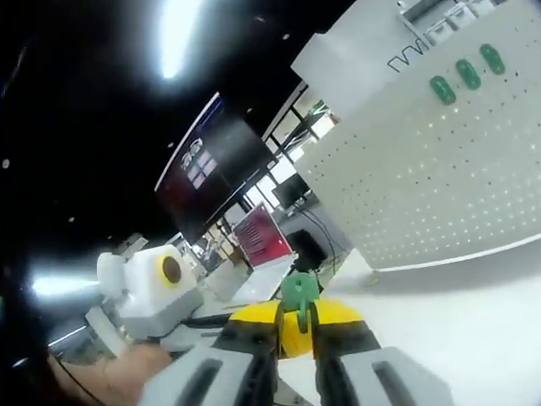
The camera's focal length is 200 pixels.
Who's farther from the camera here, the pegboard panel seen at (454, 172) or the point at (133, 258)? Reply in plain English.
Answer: I think the pegboard panel seen at (454, 172).
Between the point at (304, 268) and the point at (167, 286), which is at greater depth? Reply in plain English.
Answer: The point at (304, 268) is the more distant one.
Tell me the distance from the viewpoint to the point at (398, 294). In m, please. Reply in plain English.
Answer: Roughly 0.355 m from the viewpoint.
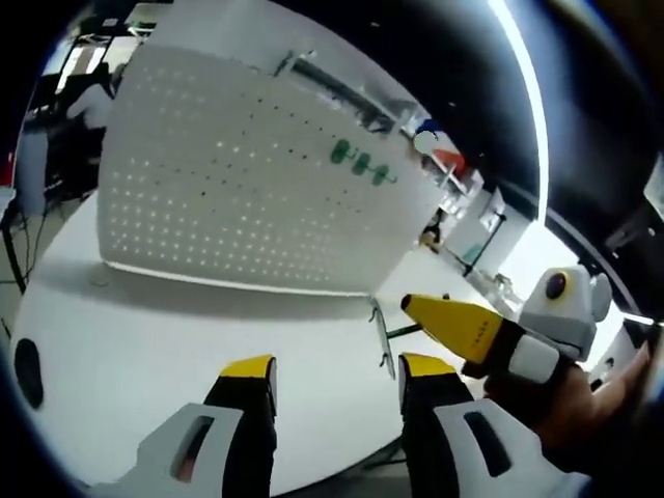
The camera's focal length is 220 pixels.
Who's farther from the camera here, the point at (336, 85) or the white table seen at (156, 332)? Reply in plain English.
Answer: I think the point at (336, 85).
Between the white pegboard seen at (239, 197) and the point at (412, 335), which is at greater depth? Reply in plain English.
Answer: The point at (412, 335) is the more distant one.
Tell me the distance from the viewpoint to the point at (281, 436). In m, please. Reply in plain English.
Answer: Roughly 0.217 m from the viewpoint.
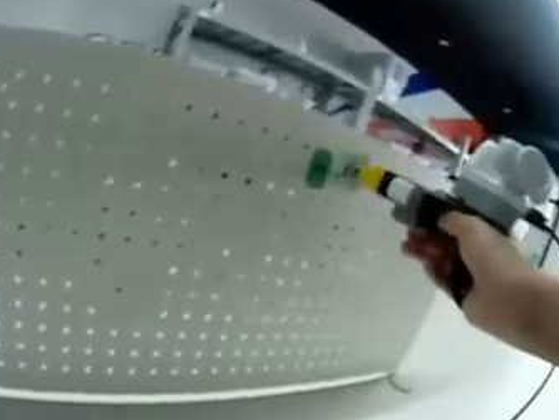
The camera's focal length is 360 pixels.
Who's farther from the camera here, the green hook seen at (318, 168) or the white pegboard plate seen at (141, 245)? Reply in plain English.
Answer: I think the green hook.
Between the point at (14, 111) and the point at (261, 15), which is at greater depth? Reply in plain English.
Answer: The point at (261, 15) is the more distant one.
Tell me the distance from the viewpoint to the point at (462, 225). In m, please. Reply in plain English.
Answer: Roughly 0.262 m from the viewpoint.
